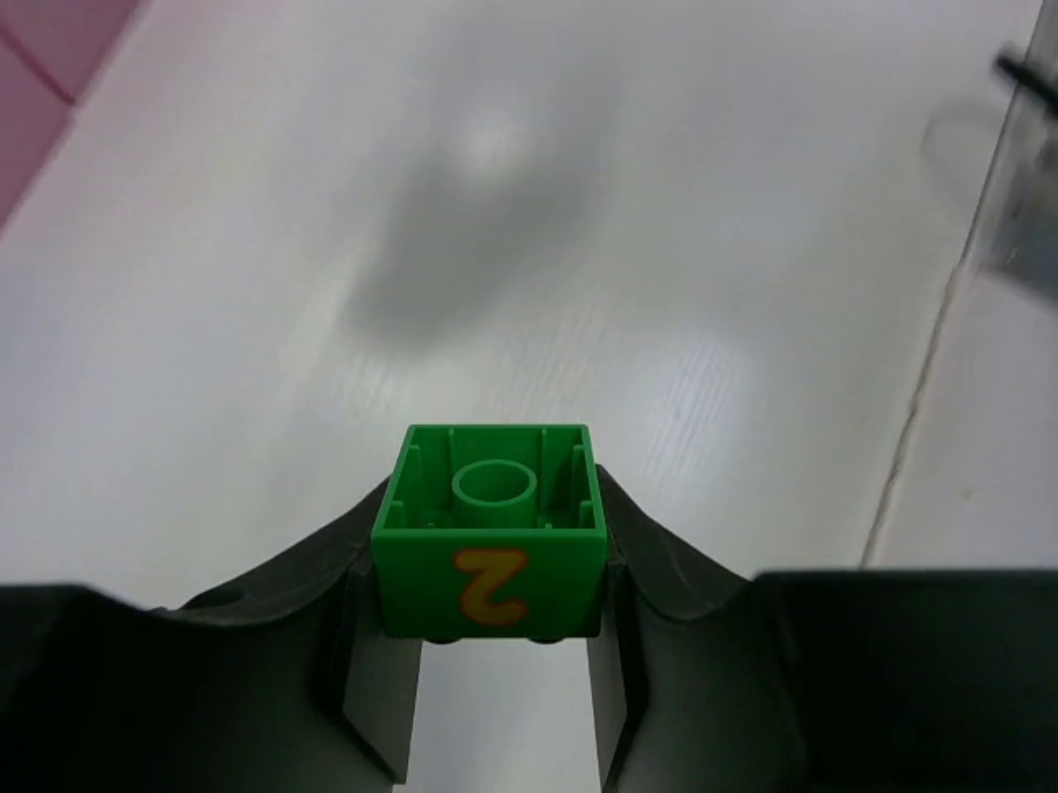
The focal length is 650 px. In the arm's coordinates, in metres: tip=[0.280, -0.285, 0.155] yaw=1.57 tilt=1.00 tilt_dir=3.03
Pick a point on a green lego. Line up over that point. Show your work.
Green lego: pixel (453, 582)
Going straight down, the gripper lands at: (505, 477)
Gap right in the image ~ -0.014 m
Gap up in the image ~ -0.015 m
Image right, in the arm's axes = (cos(yaw), sin(yaw)) = (cos(1.57), sin(1.57)) = (0.001, 1.000)
Image up, in the arm's axes = (-sin(yaw), cos(yaw)) = (-1.000, 0.001)
Move = gap right * image right + gap up * image up = -0.014 * (0.001, 1.000) + (-0.015) * (-1.000, 0.001) = (0.015, -0.014) m
New position = tip + move = (0.280, -0.285) + (0.015, -0.014) = (0.295, -0.299) m
Length of the move = sqrt(0.015**2 + (-0.014)**2) = 0.021 m
Lined up already (within 0.02 m)? 0.021 >= 0.02, so no
